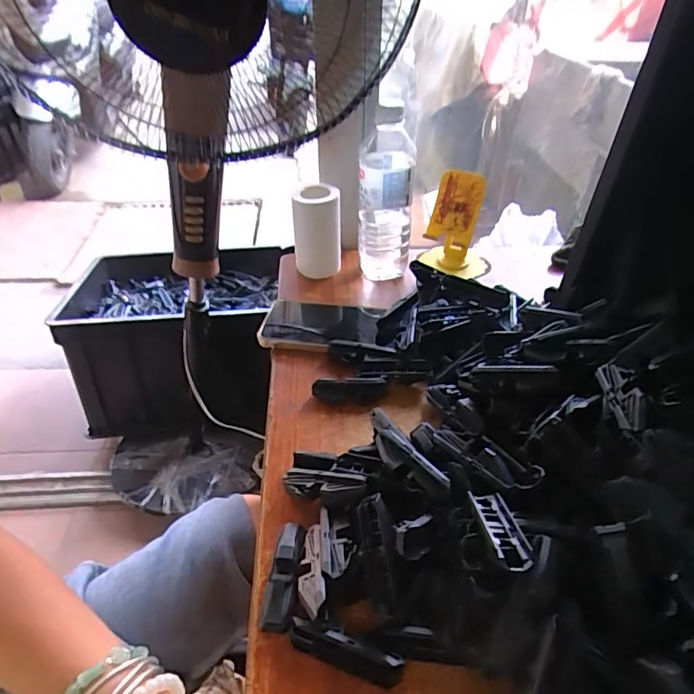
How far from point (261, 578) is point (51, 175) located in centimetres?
255.2

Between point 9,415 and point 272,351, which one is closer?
point 272,351

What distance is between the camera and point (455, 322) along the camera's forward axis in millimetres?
516

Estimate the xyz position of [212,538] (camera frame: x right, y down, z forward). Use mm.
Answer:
(-118, 168, 433)

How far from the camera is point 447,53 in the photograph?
7.608 feet

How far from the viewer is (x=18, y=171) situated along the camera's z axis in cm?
234.4

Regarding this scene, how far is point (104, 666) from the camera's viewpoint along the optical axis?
0.254 meters

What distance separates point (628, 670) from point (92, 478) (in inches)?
43.09

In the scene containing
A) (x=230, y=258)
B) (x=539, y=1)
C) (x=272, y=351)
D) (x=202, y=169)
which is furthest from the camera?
(x=539, y=1)

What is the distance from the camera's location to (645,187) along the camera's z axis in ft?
1.361

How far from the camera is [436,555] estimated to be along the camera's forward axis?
32.2cm

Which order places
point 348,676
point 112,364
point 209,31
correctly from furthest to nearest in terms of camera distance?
point 112,364 > point 209,31 > point 348,676

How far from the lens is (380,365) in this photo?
1.643 ft

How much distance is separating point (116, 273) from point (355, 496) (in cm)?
119.6

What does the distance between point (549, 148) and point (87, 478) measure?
1.118 m

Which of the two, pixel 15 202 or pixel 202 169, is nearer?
pixel 202 169

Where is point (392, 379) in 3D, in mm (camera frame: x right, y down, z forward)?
(46, 33, 493)

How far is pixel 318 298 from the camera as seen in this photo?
613mm

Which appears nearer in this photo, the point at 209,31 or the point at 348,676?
the point at 348,676

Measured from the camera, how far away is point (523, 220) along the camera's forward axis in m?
0.913

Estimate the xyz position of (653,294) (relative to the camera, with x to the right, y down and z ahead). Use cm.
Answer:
(25.3, -4.3, 40.6)

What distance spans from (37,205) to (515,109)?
216.7 centimetres

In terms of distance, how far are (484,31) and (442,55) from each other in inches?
8.28
